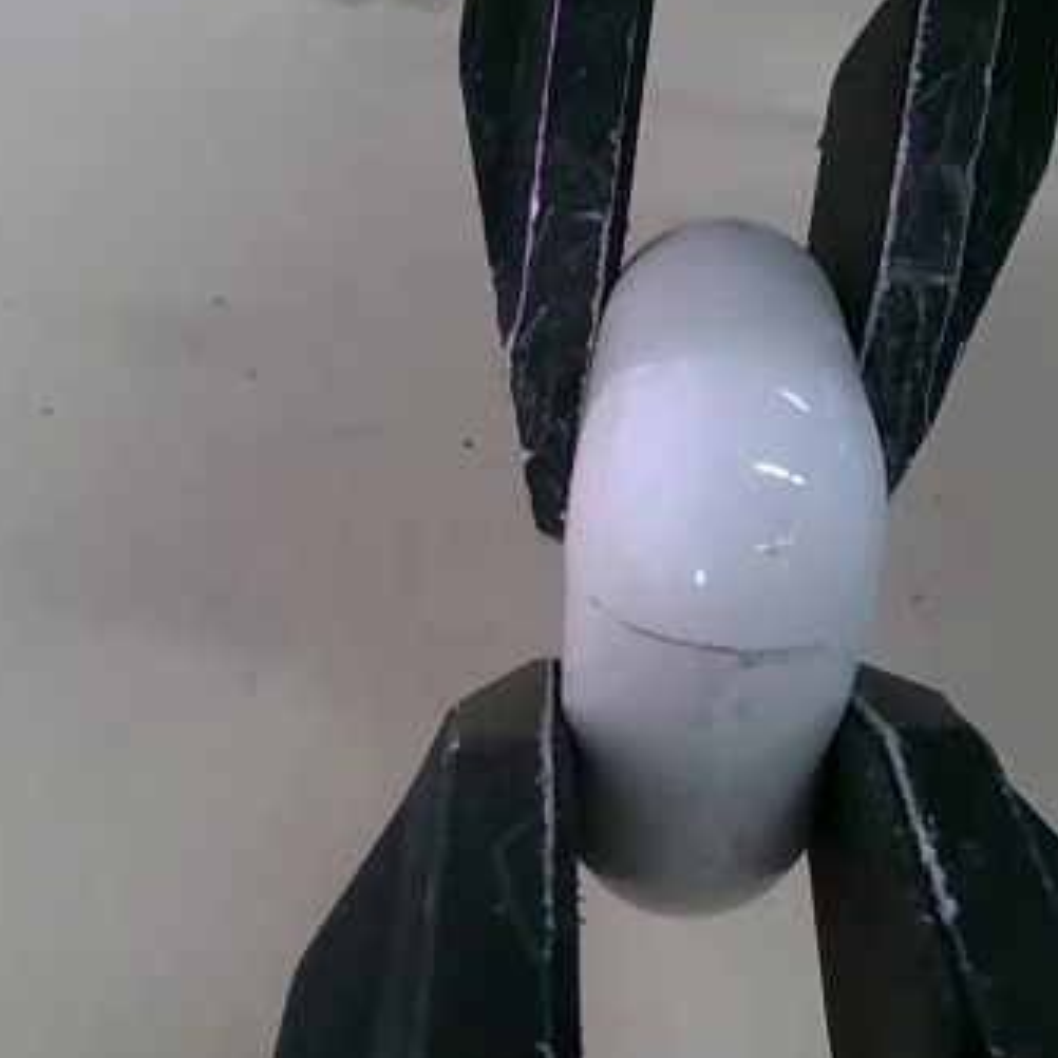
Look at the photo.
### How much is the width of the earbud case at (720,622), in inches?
~0.8 in

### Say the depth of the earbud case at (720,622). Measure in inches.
~2.8 in

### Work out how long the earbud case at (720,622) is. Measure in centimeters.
~5.1 cm

